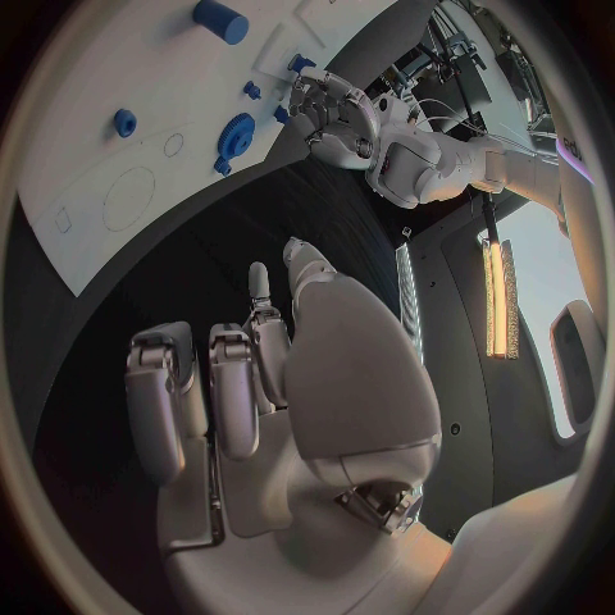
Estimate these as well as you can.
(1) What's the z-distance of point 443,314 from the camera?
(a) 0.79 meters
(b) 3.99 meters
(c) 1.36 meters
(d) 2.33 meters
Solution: (c)
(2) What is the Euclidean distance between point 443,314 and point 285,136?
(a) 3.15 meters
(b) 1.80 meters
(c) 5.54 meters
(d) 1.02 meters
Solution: (b)
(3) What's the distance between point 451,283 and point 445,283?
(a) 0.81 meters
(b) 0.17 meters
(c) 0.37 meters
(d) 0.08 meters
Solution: (d)
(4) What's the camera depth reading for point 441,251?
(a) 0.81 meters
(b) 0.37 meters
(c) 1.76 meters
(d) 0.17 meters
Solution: (c)
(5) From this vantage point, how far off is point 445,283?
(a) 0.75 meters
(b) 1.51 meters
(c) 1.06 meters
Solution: (b)
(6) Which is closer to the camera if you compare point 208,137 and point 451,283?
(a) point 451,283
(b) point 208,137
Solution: (b)
